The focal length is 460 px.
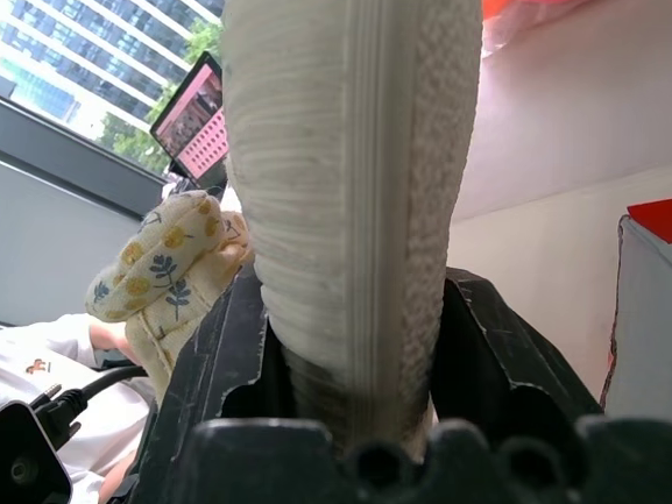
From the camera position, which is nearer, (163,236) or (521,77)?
(163,236)

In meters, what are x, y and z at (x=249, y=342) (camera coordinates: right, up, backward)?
(-0.012, -0.012, -0.062)

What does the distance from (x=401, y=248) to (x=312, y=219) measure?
0.038ft

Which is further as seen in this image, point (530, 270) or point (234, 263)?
point (530, 270)

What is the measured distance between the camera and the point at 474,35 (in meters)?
0.062

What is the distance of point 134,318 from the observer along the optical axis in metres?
0.134

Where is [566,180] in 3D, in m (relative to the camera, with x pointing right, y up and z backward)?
(0.127, 0.039, -0.257)

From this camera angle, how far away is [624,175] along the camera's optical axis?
0.764ft

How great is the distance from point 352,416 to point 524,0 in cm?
30.2

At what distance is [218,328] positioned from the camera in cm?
6.7

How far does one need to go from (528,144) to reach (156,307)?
0.244m

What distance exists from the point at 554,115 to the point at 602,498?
0.271 m

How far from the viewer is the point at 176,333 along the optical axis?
0.427ft

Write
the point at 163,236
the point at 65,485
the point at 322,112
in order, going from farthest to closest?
the point at 65,485, the point at 163,236, the point at 322,112

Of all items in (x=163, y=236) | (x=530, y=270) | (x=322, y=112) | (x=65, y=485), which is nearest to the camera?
(x=322, y=112)

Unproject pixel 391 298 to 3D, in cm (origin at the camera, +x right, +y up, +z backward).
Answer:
(0.7, -0.6, -5.8)

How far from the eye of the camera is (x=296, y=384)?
0.065 meters

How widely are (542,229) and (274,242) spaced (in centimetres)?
23.2

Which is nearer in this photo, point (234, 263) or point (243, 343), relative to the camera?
point (243, 343)

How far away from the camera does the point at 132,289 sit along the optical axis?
0.129 meters

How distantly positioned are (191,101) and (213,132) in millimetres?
78

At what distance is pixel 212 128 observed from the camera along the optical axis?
38.04 inches

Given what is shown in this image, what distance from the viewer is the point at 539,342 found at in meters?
0.066
